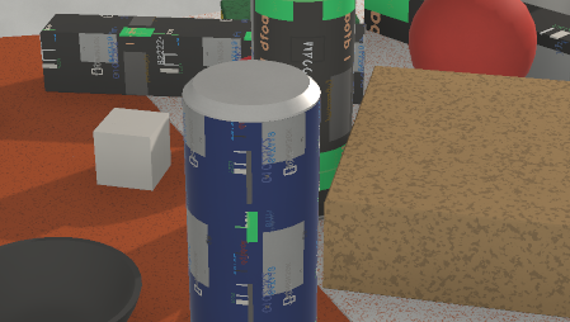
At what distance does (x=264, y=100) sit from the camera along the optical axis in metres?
0.413

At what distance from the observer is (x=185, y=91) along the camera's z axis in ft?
1.402

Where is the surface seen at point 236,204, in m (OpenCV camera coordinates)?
(-0.018, 0.016, 0.424)

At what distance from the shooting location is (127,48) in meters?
0.733

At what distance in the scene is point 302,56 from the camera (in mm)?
552

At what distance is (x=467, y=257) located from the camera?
51.8cm

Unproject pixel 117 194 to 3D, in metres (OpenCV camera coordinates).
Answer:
(-0.094, 0.019, 0.628)

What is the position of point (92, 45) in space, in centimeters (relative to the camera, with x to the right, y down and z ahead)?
(-12.7, -7.6, 73.4)

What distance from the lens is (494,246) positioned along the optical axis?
51.3cm

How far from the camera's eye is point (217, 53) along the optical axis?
28.71 inches

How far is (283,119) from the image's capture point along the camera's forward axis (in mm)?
411

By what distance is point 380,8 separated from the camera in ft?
2.768
